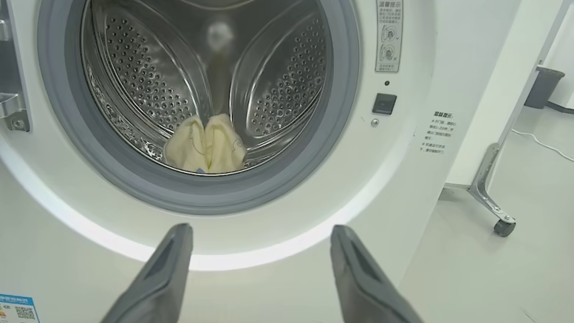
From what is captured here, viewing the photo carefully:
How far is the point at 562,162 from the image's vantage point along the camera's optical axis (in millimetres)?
1774

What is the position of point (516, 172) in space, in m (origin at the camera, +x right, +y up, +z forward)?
(0.945, -0.048, 1.549)

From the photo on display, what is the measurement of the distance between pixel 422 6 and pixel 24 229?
20.27 inches

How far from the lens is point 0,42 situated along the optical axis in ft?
1.090

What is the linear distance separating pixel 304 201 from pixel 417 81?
189mm

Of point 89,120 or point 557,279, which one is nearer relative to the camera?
point 89,120

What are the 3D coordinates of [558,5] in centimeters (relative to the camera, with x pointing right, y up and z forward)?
(76.9, 44.2, 107.6)

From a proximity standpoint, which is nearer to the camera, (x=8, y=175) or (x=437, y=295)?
(x=8, y=175)

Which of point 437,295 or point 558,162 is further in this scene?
point 558,162

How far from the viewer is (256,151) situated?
1.752 ft

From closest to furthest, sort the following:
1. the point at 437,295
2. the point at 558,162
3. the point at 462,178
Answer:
the point at 437,295, the point at 462,178, the point at 558,162

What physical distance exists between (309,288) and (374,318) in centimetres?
46.2

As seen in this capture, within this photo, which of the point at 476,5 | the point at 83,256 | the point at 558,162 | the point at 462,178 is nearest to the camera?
the point at 476,5

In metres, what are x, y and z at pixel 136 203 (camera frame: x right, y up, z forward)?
(-0.190, -0.054, 0.445)

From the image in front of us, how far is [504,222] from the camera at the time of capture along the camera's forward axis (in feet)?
3.775

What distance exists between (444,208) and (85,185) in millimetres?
1078

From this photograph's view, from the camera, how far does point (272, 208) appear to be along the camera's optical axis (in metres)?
0.466

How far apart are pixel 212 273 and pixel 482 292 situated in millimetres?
714

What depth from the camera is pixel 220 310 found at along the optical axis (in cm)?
51.6

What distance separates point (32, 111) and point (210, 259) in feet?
0.918

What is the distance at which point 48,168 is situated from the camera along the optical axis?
405 mm

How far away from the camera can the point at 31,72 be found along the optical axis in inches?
13.90

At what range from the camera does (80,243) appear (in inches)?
17.30
